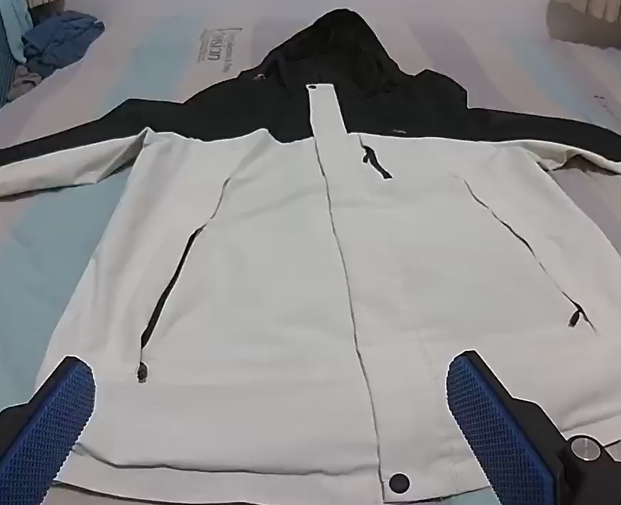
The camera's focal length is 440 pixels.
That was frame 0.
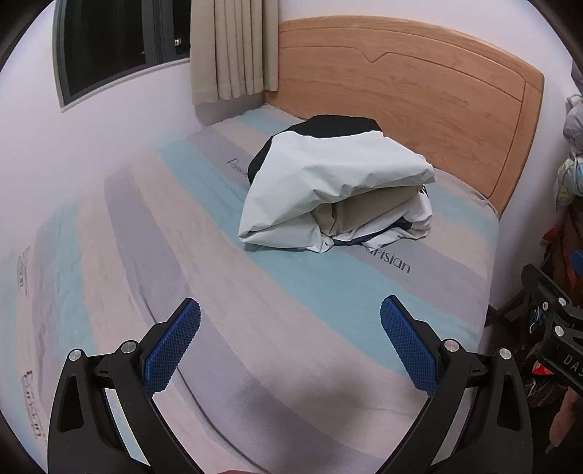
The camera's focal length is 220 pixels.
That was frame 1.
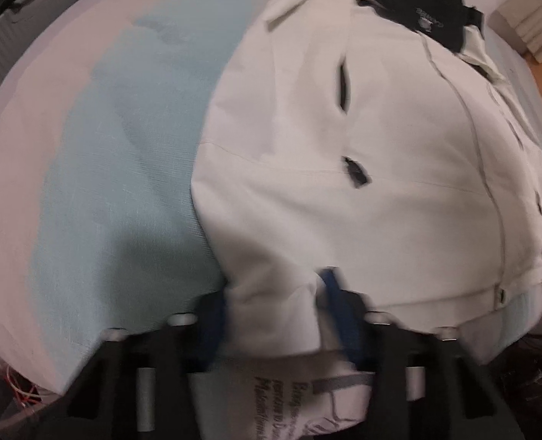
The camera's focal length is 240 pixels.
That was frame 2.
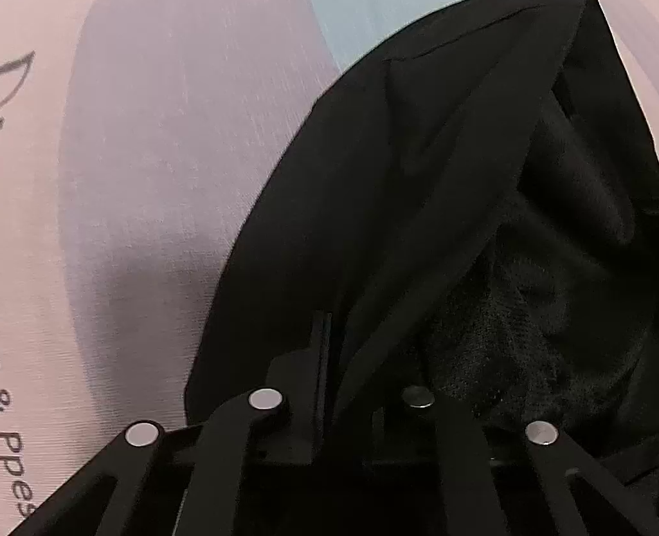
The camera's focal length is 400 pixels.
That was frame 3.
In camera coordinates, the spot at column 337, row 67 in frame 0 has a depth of 0.837 m.
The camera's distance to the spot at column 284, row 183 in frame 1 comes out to 0.364 m.
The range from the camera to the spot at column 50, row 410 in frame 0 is 0.079 m.
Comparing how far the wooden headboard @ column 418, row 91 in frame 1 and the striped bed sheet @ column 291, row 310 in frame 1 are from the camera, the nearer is the striped bed sheet.
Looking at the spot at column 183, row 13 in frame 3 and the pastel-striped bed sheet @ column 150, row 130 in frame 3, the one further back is the spot at column 183, row 13 in frame 3.
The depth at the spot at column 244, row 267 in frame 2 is 0.111 m.
